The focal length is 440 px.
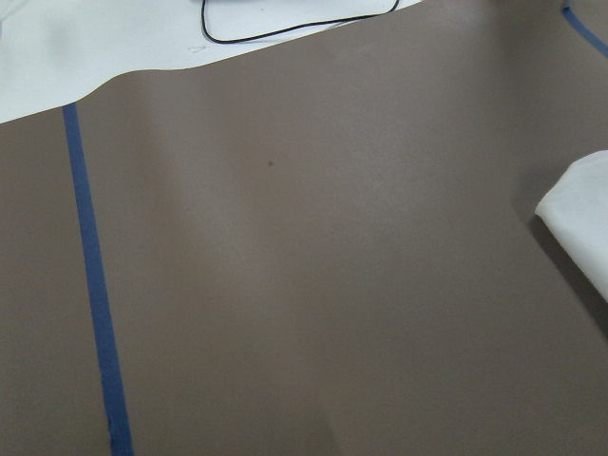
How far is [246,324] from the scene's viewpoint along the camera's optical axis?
0.783 feet

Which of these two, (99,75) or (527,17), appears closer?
(527,17)

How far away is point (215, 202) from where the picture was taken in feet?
0.924

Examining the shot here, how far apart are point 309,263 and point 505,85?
205 millimetres

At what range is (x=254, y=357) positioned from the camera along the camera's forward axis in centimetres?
22.9

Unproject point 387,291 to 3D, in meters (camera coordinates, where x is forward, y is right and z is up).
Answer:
(0.245, 0.046, -0.034)

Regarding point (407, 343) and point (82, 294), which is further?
point (82, 294)

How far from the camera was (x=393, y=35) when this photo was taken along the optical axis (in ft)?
1.188

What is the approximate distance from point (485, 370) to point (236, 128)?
220mm

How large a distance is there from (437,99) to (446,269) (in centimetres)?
13.8

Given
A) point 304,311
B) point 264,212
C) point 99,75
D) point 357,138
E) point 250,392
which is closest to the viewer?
point 250,392

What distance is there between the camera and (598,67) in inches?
13.08

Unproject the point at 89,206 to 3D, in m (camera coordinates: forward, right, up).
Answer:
(0.285, -0.138, 0.015)

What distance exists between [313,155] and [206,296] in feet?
0.390

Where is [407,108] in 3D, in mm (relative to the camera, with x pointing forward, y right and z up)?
(318, 74, 88)

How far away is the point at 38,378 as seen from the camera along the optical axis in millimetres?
228

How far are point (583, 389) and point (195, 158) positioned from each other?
261mm

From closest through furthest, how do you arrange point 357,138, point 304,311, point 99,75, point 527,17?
point 304,311 < point 357,138 < point 527,17 < point 99,75

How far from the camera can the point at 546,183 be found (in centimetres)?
27.9

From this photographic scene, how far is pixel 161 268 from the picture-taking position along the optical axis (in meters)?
0.259

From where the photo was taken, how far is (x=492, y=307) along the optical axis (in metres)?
0.238

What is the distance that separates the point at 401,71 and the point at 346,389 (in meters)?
0.239

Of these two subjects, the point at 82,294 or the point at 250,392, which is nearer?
the point at 250,392
